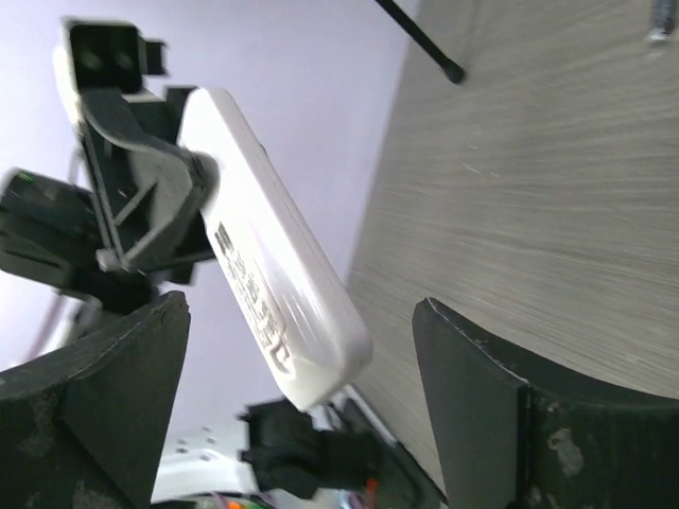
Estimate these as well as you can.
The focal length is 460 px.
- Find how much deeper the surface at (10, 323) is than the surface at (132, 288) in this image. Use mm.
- 320 mm
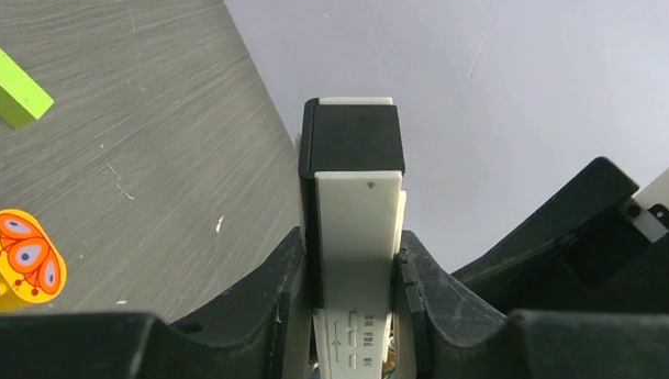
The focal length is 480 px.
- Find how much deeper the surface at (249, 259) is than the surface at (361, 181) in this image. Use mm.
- 488 mm
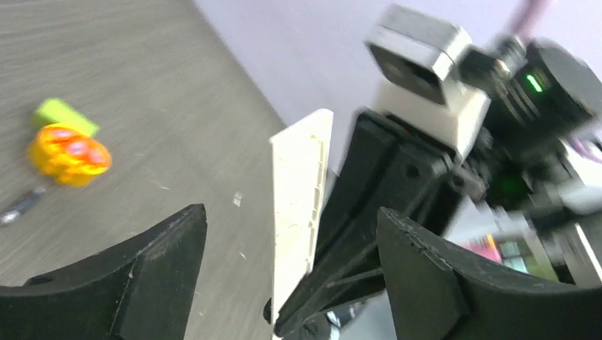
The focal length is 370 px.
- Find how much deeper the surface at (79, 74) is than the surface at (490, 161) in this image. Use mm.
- 173 mm
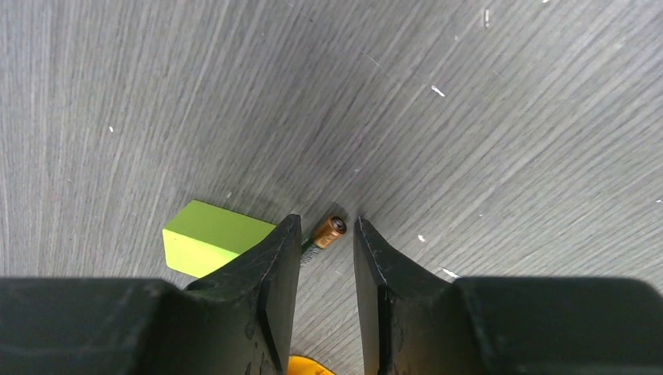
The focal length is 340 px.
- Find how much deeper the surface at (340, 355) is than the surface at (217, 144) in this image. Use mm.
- 53 mm
